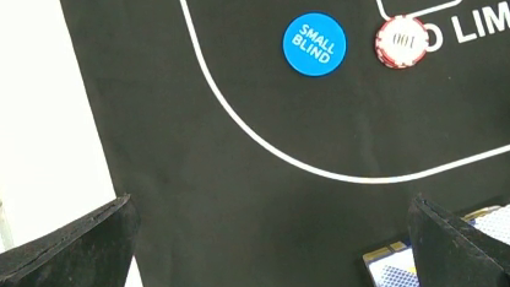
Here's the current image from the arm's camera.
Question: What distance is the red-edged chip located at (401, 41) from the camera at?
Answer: Around 38 centimetres

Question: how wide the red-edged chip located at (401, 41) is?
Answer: Around 4 centimetres

